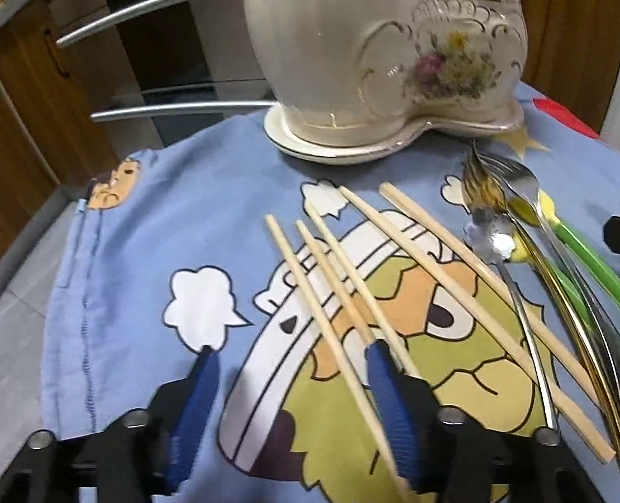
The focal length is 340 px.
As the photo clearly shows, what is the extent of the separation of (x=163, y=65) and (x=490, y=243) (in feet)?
2.068

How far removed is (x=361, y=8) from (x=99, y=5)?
64.8 cm

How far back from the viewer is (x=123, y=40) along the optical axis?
502 millimetres

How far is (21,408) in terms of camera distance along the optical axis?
593mm

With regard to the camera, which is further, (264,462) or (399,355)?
(399,355)

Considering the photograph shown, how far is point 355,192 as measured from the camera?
194 millimetres

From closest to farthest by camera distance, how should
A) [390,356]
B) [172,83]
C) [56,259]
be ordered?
[390,356]
[172,83]
[56,259]

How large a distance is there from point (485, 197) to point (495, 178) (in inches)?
0.52

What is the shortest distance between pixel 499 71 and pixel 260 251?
170 mm

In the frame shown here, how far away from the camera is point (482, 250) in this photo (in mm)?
153

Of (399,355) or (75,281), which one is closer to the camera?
(399,355)

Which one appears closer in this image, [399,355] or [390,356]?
[390,356]

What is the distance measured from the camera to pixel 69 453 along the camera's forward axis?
5.7 cm

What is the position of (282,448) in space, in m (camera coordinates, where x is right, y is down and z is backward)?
(-0.009, 0.071, -0.110)

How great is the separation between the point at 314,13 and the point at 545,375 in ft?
0.585

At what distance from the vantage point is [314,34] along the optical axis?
13.0cm

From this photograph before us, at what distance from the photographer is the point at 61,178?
1013 millimetres

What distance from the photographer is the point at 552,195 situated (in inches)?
6.89

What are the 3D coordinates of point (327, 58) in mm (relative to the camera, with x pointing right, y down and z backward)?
(9, -88, -139)

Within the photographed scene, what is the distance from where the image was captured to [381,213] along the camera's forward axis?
0.589 feet

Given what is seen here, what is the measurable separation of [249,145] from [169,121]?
532 mm

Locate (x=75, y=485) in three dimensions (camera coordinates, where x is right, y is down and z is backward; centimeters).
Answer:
(-5.6, 5.6, -5.3)

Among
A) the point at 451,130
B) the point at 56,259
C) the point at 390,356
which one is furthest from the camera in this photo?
the point at 56,259
